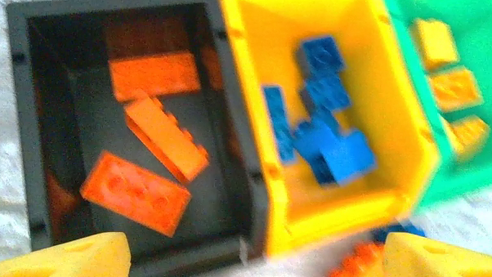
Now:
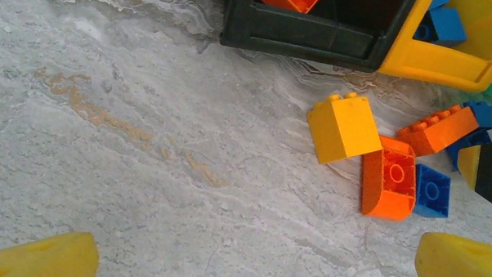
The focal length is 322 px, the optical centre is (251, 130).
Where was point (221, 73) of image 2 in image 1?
out of view
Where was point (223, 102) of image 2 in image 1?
out of view
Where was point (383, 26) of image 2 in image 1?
[250, 234]
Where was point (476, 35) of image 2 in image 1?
[386, 155]
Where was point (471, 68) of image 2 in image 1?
[379, 209]
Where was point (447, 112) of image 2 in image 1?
[362, 264]
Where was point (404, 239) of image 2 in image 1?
out of view
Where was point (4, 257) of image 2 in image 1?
on the gripper
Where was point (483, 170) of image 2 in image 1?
out of view
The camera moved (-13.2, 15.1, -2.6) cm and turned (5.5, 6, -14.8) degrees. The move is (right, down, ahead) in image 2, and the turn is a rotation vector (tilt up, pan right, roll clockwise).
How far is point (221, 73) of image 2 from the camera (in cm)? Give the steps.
In image 1: out of view, so can't triangulate
Estimated depth ≈ 21.8 cm
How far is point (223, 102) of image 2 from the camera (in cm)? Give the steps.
In image 1: out of view, so can't triangulate
Estimated depth ≈ 21.4 cm
